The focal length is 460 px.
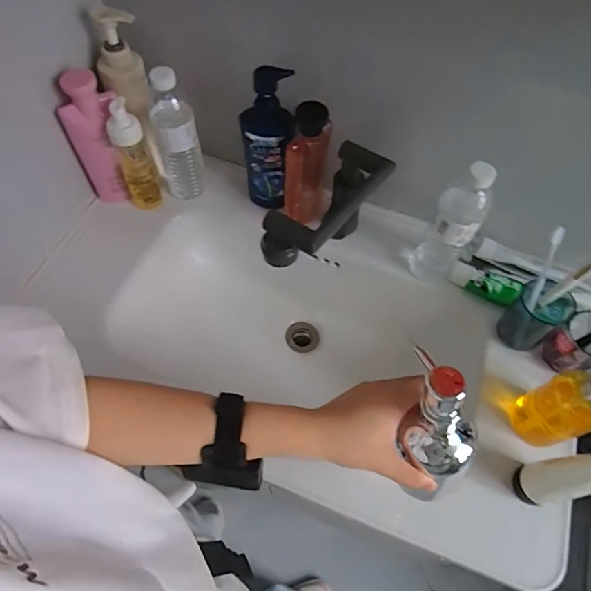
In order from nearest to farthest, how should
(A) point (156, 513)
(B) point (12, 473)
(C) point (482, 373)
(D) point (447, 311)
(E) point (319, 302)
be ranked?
(B) point (12, 473)
(A) point (156, 513)
(C) point (482, 373)
(D) point (447, 311)
(E) point (319, 302)

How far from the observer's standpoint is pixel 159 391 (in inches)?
14.48

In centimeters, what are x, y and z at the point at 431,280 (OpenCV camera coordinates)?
(21.6, -2.4, 72.3)

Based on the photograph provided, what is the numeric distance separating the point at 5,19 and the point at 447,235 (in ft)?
2.067

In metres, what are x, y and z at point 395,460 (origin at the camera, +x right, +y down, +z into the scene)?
(0.084, 0.140, 0.385)

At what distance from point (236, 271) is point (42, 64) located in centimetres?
41.0

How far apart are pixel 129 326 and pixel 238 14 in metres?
0.506

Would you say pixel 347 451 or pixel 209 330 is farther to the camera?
pixel 209 330

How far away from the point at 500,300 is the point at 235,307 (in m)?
0.425

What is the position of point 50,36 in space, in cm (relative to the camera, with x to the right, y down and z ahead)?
(-34.1, -35.9, 63.2)

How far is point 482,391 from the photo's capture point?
63.4cm

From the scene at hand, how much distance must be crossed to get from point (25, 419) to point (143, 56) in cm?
61.0

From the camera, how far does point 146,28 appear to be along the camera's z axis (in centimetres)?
67.1

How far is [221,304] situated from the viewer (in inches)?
31.02

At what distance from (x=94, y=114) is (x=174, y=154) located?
0.389ft

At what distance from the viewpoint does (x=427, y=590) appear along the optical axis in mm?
1197

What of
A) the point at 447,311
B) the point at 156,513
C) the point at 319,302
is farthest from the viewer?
the point at 319,302

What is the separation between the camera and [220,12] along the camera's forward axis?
664 mm

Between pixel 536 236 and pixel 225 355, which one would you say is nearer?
pixel 536 236

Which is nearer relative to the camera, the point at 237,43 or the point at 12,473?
the point at 12,473

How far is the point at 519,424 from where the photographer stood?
0.613 meters

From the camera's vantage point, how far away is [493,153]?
2.136 feet

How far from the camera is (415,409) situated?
15.80 inches
